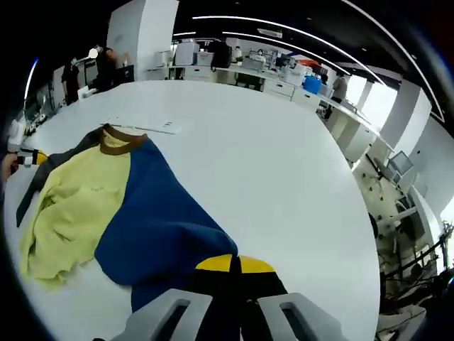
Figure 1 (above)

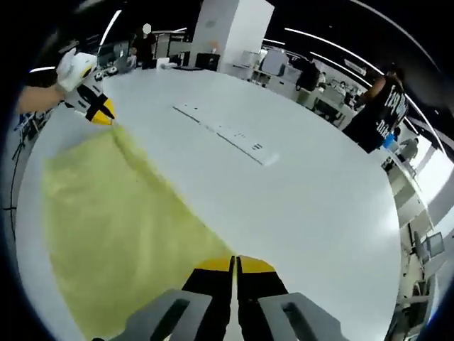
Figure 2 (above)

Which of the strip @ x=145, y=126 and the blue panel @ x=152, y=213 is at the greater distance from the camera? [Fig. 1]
The strip is farther.
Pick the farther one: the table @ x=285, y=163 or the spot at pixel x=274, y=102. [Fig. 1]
Probably the spot at pixel x=274, y=102.
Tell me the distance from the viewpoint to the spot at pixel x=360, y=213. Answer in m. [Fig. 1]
I'd estimate 0.228 metres.
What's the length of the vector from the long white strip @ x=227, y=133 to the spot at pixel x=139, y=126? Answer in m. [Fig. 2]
Somewhere around 0.197 metres.
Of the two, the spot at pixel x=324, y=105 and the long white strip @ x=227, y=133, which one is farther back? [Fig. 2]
Farther: the spot at pixel x=324, y=105
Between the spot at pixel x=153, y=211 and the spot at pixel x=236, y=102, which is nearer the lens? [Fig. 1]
It looks like the spot at pixel x=153, y=211 is nearer.
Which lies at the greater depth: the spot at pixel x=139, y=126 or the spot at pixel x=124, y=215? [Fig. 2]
The spot at pixel x=139, y=126 sits farther back.
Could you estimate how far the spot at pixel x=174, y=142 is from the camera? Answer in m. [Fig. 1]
0.271 metres from the camera.
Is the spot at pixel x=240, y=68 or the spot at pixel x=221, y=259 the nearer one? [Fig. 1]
The spot at pixel x=221, y=259 is in front.
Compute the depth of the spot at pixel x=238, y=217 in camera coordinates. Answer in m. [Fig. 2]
Looks like 0.178 metres.
